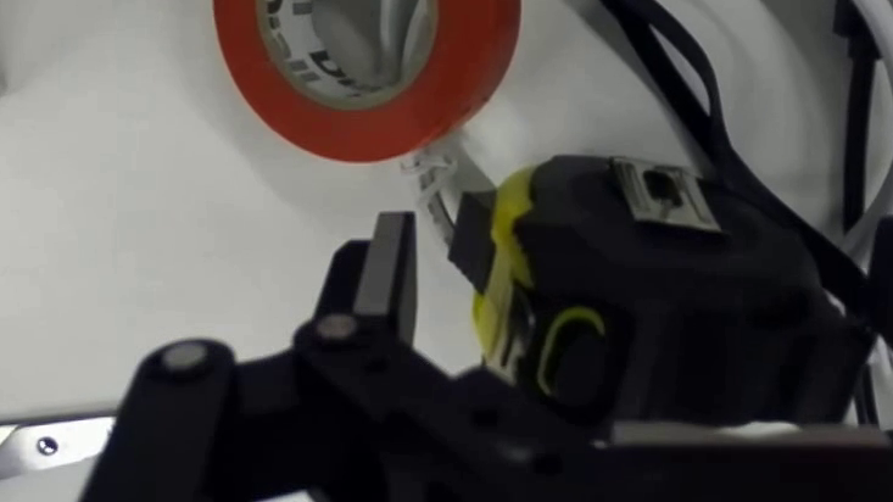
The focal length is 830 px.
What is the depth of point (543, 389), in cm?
14.0
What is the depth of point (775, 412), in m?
0.15
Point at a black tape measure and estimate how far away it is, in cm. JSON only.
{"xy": [658, 316], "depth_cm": 13.8}
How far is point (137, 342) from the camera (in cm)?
23.2
